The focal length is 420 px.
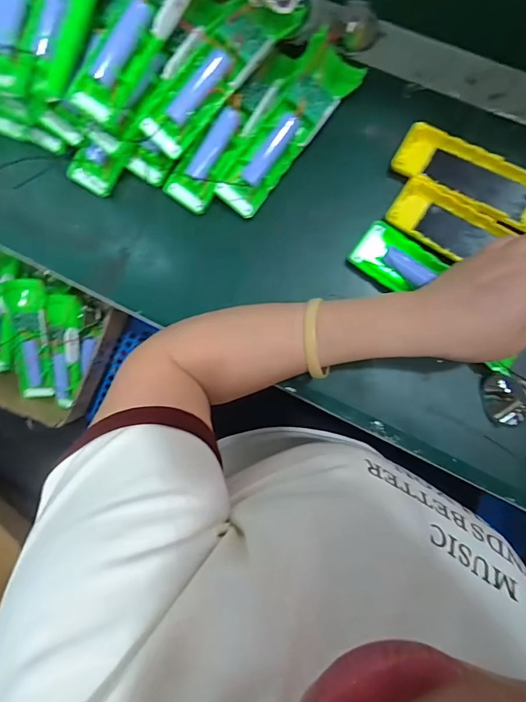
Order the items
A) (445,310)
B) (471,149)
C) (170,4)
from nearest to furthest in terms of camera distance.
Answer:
(445,310) < (170,4) < (471,149)

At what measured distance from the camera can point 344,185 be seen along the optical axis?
38.3 cm

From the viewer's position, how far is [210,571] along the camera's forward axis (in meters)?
0.17

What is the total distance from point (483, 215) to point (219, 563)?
0.35 m

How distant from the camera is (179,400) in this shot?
0.30 m

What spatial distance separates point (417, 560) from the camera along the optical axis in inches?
9.15

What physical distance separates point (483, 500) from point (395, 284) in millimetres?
203

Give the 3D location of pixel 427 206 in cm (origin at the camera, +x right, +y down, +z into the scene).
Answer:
(14.6, -12.8, 37.1)

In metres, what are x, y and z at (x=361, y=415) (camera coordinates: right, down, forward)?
(0.090, 0.059, 0.384)

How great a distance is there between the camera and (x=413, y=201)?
1.205 feet

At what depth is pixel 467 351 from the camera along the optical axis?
0.895ft

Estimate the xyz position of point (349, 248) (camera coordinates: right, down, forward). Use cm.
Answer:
(7.8, -9.3, 37.8)

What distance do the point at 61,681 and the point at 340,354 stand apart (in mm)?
233

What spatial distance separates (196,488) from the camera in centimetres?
21.9

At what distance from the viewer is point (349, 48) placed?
1.275 feet

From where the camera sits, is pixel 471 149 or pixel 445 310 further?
pixel 471 149

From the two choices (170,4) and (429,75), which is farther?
(429,75)

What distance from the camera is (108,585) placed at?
160 mm

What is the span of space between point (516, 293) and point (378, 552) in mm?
179

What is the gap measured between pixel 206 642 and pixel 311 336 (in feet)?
0.65

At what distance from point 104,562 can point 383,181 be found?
357mm

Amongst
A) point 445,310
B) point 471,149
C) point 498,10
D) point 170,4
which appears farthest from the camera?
point 498,10

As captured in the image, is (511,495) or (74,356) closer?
(511,495)
